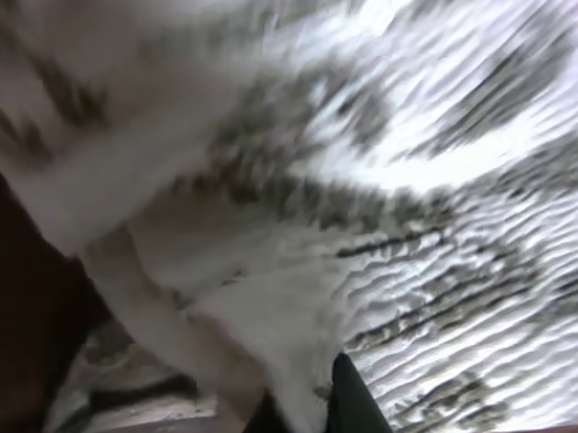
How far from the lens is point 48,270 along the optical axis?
0.09 metres

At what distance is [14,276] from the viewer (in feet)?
0.30

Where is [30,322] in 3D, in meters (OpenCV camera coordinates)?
(-0.053, 0.022, 0.093)

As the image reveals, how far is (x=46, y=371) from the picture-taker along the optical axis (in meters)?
0.10

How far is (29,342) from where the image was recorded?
9.4 cm

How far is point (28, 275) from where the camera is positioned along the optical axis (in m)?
0.09

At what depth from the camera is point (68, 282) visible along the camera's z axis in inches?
3.69

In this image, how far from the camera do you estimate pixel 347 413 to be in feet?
0.22

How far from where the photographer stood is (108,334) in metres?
0.10

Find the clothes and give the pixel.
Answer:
(487,176)

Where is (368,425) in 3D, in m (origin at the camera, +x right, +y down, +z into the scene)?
(0.011, 0.030, 0.062)
